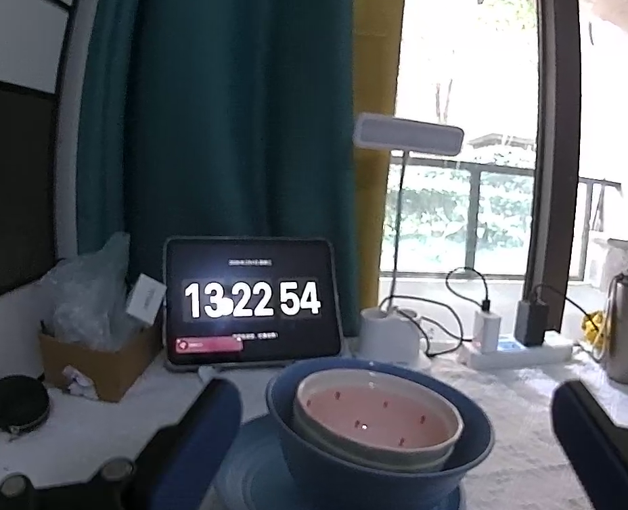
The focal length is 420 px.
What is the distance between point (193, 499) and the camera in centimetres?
8.3

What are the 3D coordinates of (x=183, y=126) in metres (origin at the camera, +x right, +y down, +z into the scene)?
(-0.198, -0.187, 0.571)

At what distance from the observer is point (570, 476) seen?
28.7cm

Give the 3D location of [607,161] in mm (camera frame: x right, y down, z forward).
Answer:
(1629, -559, 1879)

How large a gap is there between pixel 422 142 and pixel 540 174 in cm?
33.8

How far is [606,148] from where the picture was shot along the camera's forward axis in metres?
1.867

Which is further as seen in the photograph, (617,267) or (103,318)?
(617,267)

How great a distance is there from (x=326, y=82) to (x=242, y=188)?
19.6 cm

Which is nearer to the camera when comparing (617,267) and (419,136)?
(419,136)

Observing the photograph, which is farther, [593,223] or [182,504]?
[593,223]

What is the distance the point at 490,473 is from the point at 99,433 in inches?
15.08

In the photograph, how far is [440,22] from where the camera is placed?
1238mm

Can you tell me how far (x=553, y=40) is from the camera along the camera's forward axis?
0.619 metres

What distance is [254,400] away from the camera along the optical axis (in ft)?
1.495

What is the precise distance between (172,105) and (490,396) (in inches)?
23.46

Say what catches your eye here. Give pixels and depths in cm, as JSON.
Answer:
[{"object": "cardboard box", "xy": [91, 356], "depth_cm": 40.8}, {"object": "dark blue bowl", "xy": [388, 481], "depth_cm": 19.9}, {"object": "pink-lined bowl", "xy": [378, 423], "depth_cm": 30.8}]

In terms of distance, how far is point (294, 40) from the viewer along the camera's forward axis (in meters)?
0.542

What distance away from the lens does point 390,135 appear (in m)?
0.516
